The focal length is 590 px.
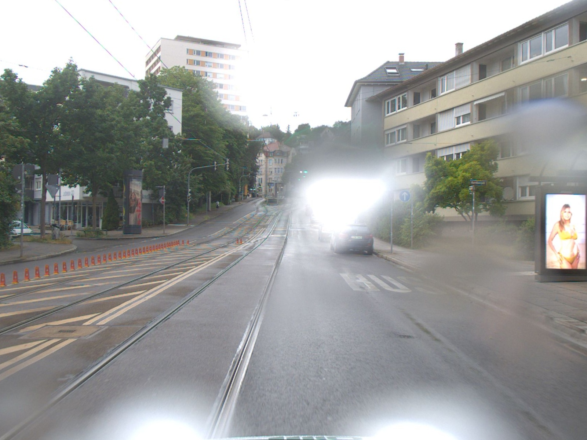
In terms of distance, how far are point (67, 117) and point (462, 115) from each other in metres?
27.8

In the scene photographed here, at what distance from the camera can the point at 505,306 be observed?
1101 centimetres

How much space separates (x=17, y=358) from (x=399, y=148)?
49068 mm

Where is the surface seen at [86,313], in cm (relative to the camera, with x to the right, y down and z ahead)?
(-330, 141, 937)

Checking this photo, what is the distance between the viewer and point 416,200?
126 ft

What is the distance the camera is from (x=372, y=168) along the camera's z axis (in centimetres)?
5870

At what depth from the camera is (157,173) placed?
5313 cm

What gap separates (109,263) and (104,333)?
1283cm

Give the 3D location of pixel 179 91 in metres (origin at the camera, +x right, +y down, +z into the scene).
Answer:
(-12.75, -13.72, 66.21)

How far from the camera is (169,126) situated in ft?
184

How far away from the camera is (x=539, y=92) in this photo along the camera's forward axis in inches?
1534

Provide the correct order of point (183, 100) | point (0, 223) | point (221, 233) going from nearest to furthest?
point (0, 223), point (221, 233), point (183, 100)

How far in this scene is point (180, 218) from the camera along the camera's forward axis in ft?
215

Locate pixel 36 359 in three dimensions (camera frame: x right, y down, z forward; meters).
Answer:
(-2.74, 1.42, 6.26)

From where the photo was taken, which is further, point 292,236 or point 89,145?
point 292,236

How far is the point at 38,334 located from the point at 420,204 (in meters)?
31.8

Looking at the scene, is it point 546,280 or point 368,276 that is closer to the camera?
point 546,280

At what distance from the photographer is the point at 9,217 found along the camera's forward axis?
2692cm

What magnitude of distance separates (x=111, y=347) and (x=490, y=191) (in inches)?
1240

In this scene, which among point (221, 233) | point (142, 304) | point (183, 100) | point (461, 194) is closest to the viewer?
point (142, 304)

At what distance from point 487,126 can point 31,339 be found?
38.7 metres

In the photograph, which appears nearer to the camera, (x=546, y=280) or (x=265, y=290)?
(x=265, y=290)

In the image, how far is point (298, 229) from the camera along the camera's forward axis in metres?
52.5
